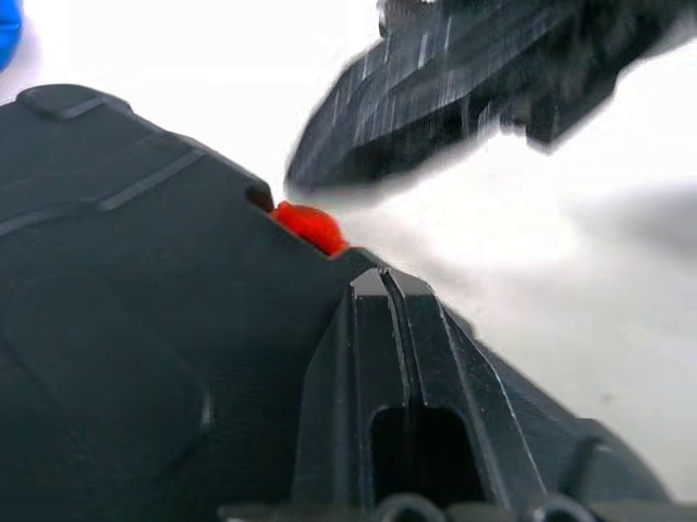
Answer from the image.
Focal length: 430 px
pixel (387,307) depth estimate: 75 millimetres.
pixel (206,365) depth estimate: 88 millimetres.
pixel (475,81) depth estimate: 80 millimetres.
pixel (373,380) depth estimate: 60 millimetres.
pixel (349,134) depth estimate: 84 millimetres.
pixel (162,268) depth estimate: 107 millimetres.
